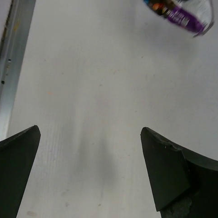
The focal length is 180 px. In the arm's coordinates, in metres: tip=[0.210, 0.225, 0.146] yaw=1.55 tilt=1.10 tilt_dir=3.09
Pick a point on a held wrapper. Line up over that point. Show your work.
Held wrapper: pixel (182, 14)
Where the gripper would land: (87, 140)
Error right in the image: about 0.120 m
Error up in the image: about 0.159 m
Image right, in the arm's axes = (cos(yaw), sin(yaw)) = (cos(1.55), sin(1.55)) = (0.021, 1.000)
Image up, in the arm's axes = (-sin(yaw), cos(yaw)) = (-1.000, 0.021)
Move = error right * image right + error up * image up = 0.120 * (0.021, 1.000) + 0.159 * (-1.000, 0.021) = (-0.156, 0.123) m
New position = tip + move = (0.210, 0.225) + (-0.156, 0.123) = (0.054, 0.348) m
Distance to move = sqrt((-0.156)^2 + 0.123^2) = 0.199 m
Lined up before moving (within 0.02 m)? 0.199 >= 0.02, so no
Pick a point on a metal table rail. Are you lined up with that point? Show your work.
Metal table rail: pixel (1, 77)
Where the gripper would land: (87, 140)
Error right in the image: about -0.144 m
Error up in the image: about 0.101 m
Image right, in the arm's axes = (cos(yaw), sin(yaw)) = (cos(1.55), sin(1.55)) = (0.021, 1.000)
Image up, in the arm's axes = (-sin(yaw), cos(yaw)) = (-1.000, 0.021)
Move = error right * image right + error up * image up = -0.144 * (0.021, 1.000) + 0.101 * (-1.000, 0.021) = (-0.104, -0.142) m
New position = tip + move = (0.210, 0.225) + (-0.104, -0.142) = (0.106, 0.083) m
Distance to move = sqrt((-0.104)^2 + (-0.142)^2) = 0.176 m
Lined up (within 0.02 m)? 0.176 >= 0.02, so no
